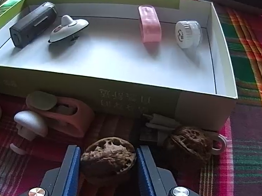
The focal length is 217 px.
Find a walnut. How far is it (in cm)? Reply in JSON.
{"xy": [107, 159], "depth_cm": 10.9}
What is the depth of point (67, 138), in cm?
14.8
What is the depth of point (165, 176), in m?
0.090
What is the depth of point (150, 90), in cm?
12.7
